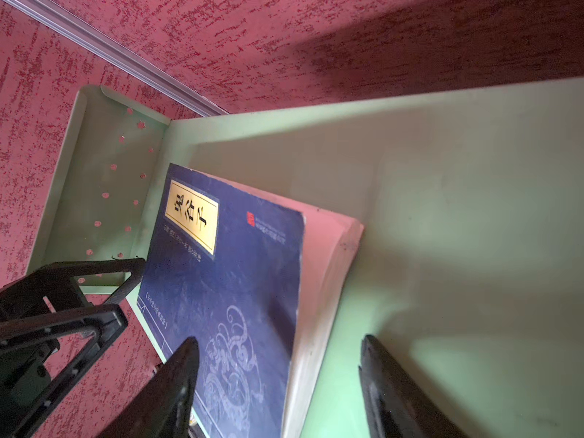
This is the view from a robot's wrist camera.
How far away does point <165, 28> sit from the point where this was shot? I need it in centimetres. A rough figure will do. 40 centimeters.
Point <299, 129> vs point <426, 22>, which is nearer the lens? Point <299, 129>.
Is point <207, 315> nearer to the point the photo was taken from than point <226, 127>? Yes.
